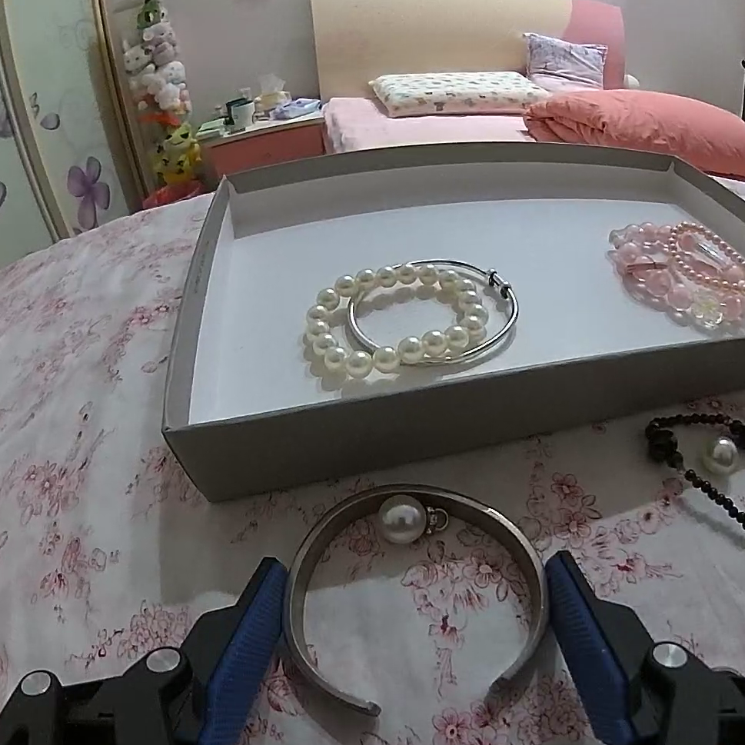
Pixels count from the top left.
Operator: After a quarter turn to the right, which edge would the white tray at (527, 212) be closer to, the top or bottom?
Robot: Bottom
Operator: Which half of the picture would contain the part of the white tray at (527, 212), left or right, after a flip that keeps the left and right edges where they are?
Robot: Right
